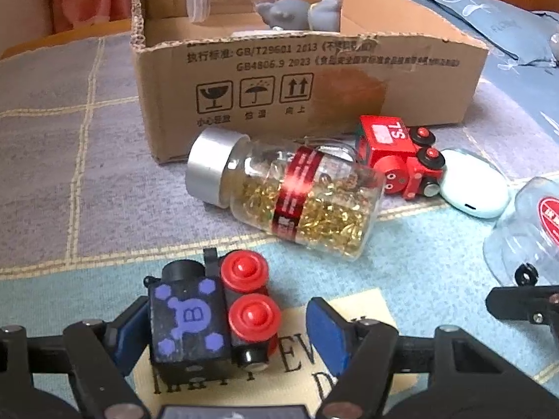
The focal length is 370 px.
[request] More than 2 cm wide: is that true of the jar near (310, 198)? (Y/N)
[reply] Y
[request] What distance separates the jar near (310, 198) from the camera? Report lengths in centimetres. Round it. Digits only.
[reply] 16
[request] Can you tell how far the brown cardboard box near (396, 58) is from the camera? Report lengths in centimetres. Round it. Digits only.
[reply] 20
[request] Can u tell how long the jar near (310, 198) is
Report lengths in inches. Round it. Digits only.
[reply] 4
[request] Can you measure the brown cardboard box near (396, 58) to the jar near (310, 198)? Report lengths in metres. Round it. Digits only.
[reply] 0.12
